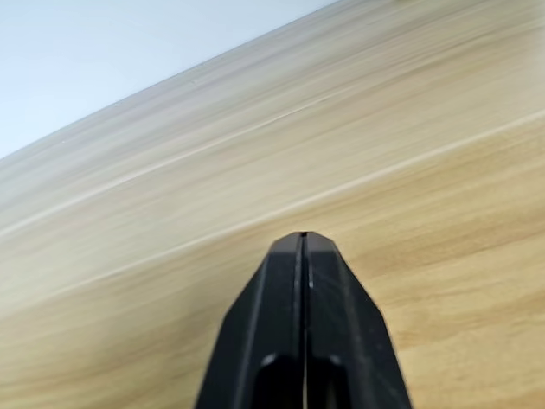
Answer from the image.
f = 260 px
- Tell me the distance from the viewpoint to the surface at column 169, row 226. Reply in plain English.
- I'd estimate 16.6 centimeters.
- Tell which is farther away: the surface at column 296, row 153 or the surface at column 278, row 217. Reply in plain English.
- the surface at column 296, row 153
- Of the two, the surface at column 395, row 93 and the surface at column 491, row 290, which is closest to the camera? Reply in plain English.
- The surface at column 491, row 290, by the look of it.
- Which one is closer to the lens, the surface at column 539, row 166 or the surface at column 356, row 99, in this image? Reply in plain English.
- The surface at column 539, row 166, by the look of it.
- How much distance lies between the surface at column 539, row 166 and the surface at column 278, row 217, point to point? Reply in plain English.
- approx 11.7 centimeters
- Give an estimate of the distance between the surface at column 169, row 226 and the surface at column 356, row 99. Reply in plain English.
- approx 16.5 centimeters
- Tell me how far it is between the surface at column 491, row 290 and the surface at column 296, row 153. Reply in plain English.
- I'd say 12.7 centimeters.
